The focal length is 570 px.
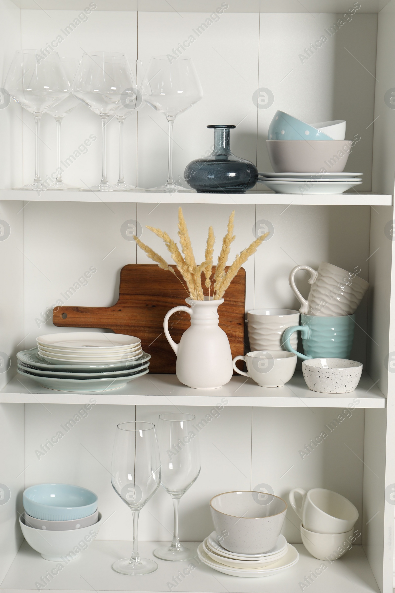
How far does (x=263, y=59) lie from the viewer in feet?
4.19

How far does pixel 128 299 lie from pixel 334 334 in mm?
468

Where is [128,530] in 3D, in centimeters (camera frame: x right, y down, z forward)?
(-17, 56, 137)

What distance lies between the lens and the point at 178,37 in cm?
127

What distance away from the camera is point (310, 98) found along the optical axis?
4.21 feet

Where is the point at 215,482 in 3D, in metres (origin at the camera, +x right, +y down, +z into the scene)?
(0.04, 0.44, 1.36)

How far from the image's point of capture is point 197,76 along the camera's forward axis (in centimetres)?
114

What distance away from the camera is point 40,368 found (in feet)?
3.77

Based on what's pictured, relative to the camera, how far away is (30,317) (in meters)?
1.35

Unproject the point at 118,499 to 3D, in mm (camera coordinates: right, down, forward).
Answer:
(-188, 481, 1364)

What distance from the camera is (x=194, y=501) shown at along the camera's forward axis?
1365 millimetres

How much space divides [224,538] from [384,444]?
1.26 ft

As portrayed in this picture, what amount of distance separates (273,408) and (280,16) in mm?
888

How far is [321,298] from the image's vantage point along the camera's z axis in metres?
1.24

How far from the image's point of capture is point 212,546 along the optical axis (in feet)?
4.04

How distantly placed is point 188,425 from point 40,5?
0.96 metres

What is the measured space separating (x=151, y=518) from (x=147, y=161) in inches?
32.9

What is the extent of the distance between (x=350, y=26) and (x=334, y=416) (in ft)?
2.89
